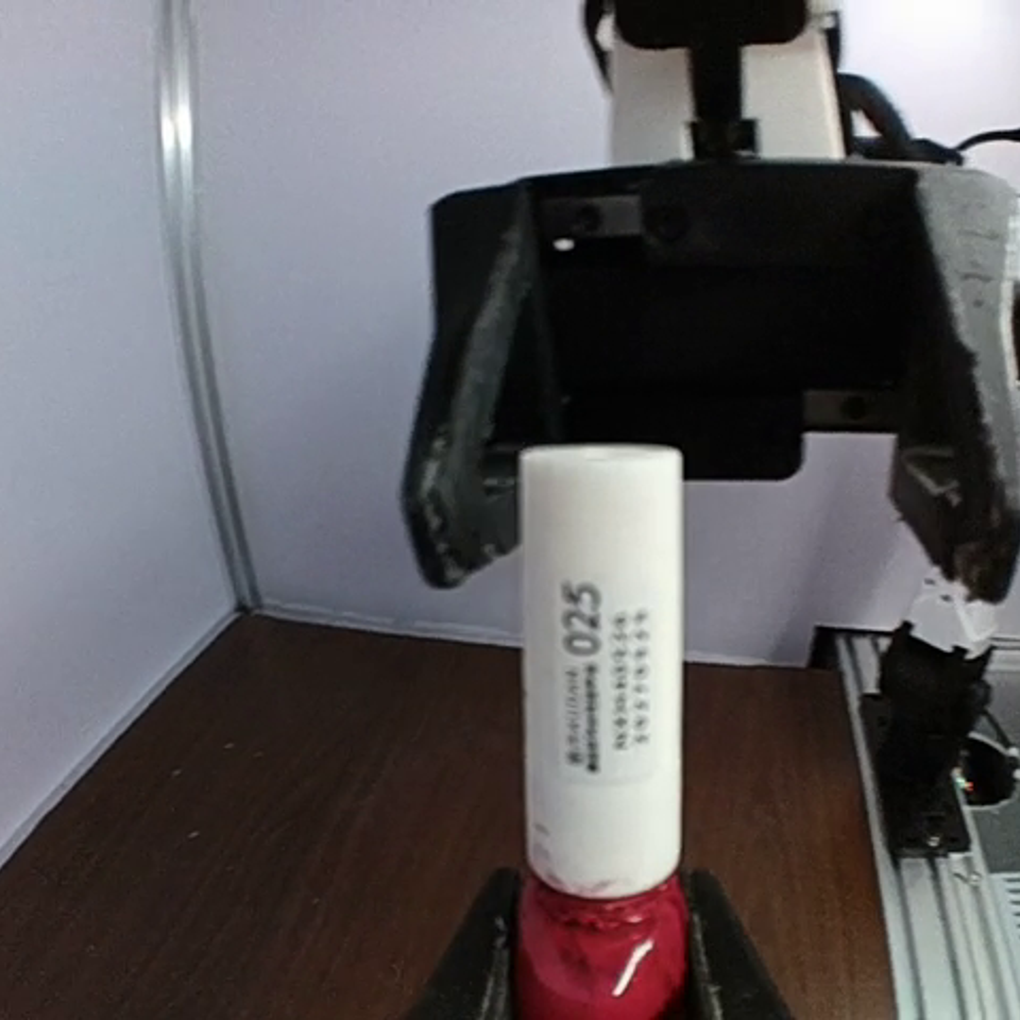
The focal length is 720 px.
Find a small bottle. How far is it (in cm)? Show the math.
Pixel: (604, 904)
Opposite edges: (525, 733), (681, 733)
Span in the image = 681 - 525 = 156 px
Physical span ≈ 1.5 cm
Distance from the camera = focal length · physical span / span in the image = 720 · 1.5 / 156 = 6.9 cm
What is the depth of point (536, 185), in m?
0.135
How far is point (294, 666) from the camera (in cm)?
71.9
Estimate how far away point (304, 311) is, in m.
0.703
